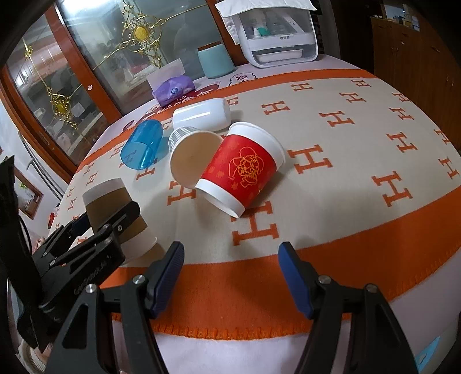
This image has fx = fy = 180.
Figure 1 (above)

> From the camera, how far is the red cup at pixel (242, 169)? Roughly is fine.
Roughly 6 inches.
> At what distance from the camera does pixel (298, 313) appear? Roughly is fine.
Roughly 4 inches.
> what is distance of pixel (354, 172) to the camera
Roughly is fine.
Roughly 7 inches.
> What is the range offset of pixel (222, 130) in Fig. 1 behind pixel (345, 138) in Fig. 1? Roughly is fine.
Roughly 3 inches.
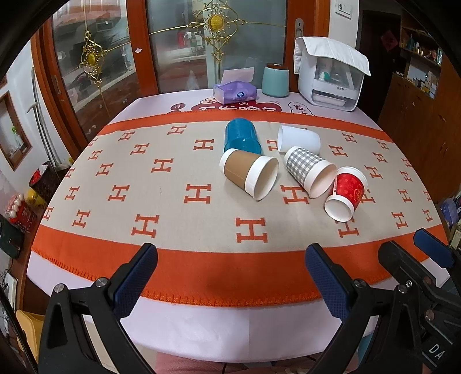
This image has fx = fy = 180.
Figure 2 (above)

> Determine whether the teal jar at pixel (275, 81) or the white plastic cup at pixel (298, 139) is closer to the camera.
The white plastic cup.
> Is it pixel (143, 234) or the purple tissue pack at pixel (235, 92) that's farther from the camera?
The purple tissue pack at pixel (235, 92).
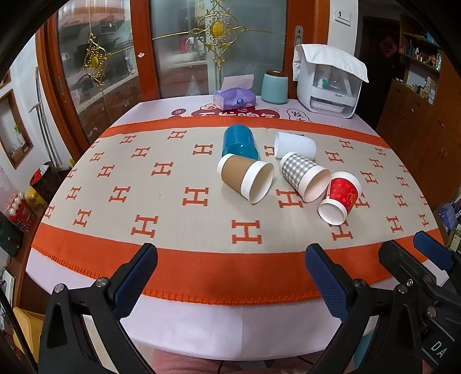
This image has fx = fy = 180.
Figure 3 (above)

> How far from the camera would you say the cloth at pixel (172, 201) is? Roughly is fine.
Roughly 12 inches.
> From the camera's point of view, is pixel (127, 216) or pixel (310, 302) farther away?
Pixel (127, 216).
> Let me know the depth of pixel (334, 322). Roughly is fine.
Roughly 7 inches.
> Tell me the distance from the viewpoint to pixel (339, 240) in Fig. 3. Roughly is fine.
Roughly 10 inches.
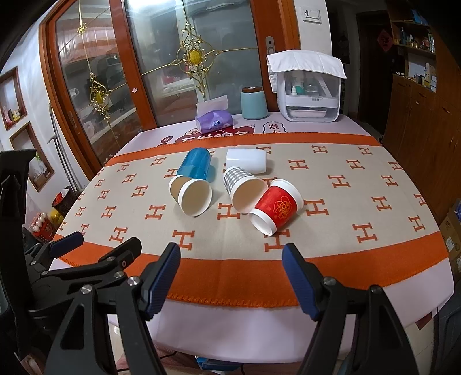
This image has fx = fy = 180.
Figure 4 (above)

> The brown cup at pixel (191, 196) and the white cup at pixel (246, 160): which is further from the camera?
The white cup.
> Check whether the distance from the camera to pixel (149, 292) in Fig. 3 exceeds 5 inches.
Yep.
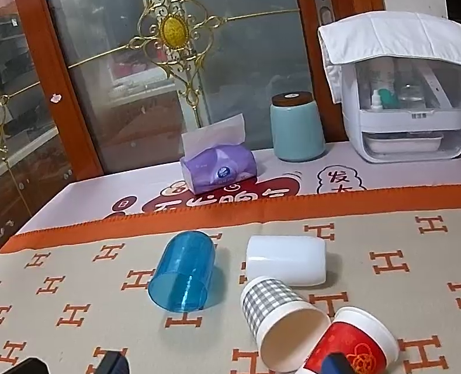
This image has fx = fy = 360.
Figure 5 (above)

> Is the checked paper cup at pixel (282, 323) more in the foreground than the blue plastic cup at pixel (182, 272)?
Yep.
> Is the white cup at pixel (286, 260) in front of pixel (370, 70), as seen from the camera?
Yep.
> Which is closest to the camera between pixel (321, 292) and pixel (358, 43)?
Pixel (321, 292).
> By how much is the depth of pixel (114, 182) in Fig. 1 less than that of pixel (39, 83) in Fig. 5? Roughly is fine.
30 inches.
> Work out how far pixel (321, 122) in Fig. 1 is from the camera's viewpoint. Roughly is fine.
Roughly 9 inches.
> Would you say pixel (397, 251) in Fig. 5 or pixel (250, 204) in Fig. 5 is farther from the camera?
Pixel (250, 204) in Fig. 5.
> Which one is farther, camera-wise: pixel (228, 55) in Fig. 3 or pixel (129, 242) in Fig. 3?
Pixel (228, 55) in Fig. 3.
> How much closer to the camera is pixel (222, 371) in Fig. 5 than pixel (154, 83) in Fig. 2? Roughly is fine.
14 inches.
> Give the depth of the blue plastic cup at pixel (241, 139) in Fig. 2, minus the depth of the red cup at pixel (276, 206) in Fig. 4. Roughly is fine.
2 inches.
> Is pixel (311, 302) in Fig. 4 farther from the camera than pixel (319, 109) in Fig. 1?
Nope.
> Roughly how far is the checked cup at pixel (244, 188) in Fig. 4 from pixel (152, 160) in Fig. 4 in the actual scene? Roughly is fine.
Roughly 16 inches.
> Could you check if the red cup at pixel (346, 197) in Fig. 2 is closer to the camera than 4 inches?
Nope.
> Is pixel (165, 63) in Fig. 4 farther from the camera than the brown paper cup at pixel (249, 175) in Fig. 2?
Yep.
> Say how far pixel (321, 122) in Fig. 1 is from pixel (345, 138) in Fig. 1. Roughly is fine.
Roughly 2 inches.
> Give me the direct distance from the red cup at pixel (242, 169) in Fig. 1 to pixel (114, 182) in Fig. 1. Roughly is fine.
Roughly 5 inches.
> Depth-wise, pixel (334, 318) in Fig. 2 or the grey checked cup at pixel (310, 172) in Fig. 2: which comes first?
Pixel (334, 318) in Fig. 2.
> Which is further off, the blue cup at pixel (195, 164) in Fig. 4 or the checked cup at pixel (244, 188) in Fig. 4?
The blue cup.
